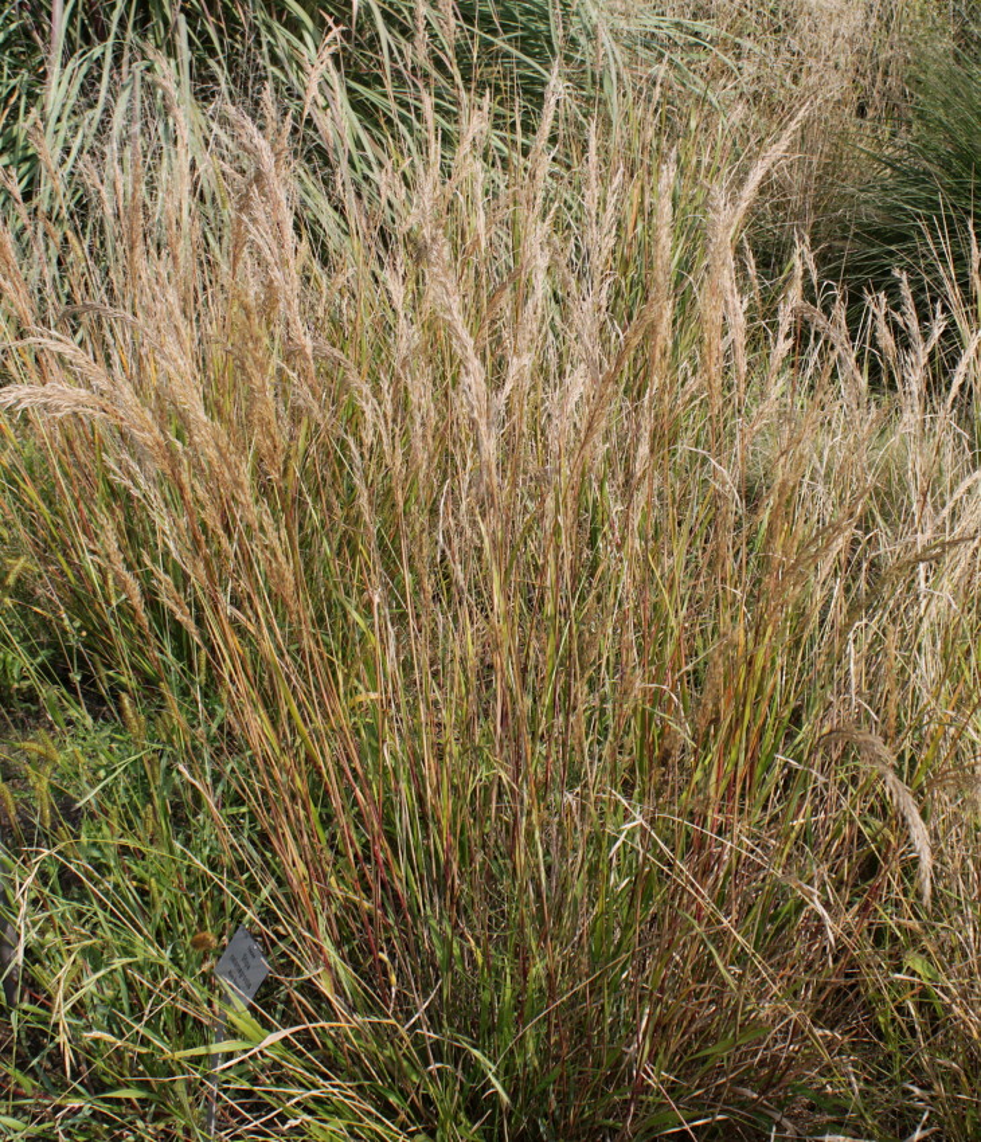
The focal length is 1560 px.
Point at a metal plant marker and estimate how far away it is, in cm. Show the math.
Pixel: (239, 992)
Edges: (210, 1134), (250, 933)
Span in the image = sqrt((250 - 210)^2 + (1134 - 933)^2) = 205 px
Actual span ≈ 25.0 cm
Depth = focal length * actual span / span in the image = 1560 * 25.0 / 205 = 190.2 cm
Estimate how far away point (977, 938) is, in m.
2.014
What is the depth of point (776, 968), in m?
1.992
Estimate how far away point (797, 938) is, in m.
1.975
